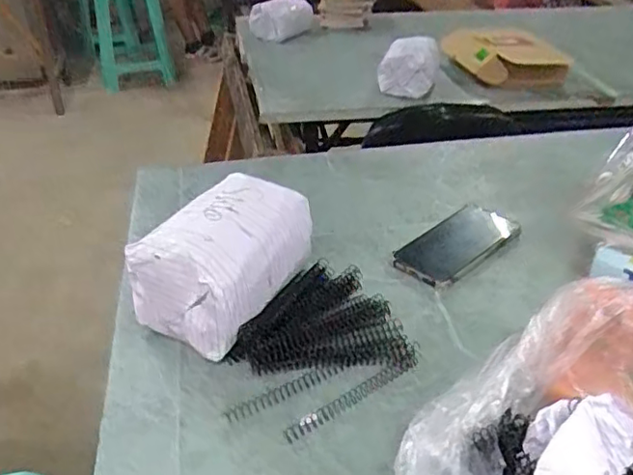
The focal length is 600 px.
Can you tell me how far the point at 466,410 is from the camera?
436mm

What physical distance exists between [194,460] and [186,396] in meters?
0.064

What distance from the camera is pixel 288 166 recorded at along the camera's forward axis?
96.2cm

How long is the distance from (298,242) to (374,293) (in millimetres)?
102

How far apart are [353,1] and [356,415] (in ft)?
6.424

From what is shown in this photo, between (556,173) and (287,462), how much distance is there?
0.679 metres

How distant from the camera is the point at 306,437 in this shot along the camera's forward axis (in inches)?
19.79

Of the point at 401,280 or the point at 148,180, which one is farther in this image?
the point at 148,180

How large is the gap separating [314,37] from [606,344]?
1928mm

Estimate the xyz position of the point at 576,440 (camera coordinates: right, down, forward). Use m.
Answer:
(0.174, 0.136, 0.400)

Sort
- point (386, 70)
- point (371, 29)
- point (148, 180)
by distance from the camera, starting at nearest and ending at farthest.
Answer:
point (148, 180) < point (386, 70) < point (371, 29)

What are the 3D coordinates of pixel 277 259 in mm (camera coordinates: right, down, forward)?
(-40, 22, 604)

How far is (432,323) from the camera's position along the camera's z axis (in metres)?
0.613

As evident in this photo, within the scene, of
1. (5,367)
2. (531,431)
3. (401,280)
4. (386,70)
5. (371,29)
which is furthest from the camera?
(371,29)

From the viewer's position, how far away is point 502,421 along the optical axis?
0.471 metres

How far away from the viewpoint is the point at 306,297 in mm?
626

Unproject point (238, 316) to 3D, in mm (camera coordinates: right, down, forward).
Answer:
(-72, 73, 558)

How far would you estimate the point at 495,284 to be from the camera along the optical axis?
0.693 meters

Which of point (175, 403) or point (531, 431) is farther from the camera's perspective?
point (175, 403)

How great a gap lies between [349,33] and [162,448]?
2.045 m

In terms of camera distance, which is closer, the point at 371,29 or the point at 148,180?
the point at 148,180

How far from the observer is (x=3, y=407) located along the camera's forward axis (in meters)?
1.721

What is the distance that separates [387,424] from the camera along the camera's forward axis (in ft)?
1.673
